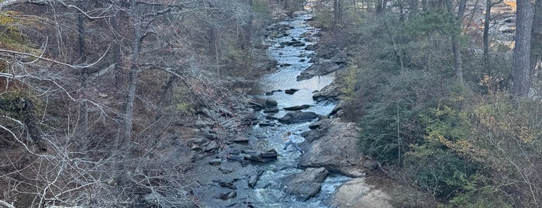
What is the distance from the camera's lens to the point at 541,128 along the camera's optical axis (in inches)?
418

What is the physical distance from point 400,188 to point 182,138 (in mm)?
9227

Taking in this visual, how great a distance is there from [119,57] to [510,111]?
13.2m

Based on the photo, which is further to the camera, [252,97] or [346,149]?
[252,97]

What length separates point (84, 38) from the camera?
56.8ft

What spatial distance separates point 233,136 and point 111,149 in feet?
26.0

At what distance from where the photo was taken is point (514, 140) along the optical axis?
10484 millimetres

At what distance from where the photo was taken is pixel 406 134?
1509 centimetres

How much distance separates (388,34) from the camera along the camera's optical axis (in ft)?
72.0

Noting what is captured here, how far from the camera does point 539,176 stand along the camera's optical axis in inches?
377

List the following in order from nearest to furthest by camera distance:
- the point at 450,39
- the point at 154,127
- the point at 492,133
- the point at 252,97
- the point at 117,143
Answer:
the point at 492,133
the point at 117,143
the point at 154,127
the point at 450,39
the point at 252,97

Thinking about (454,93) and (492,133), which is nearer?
(492,133)

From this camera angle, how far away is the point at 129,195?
1311 centimetres

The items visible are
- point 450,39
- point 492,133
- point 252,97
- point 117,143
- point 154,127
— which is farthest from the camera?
point 252,97

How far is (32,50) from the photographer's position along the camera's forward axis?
11352mm

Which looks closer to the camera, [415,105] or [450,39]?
[415,105]

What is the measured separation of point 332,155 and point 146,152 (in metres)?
7.48

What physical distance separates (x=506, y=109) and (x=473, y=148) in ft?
5.35

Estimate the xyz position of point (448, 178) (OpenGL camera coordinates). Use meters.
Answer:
(5.20, -2.19, -12.45)

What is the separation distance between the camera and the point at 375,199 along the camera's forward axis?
1383 centimetres

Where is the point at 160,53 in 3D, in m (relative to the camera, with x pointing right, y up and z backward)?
(-5.11, 2.36, -19.73)

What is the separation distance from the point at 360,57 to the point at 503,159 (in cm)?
1484

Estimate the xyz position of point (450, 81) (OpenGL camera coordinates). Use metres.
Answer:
(6.80, 0.87, -16.12)
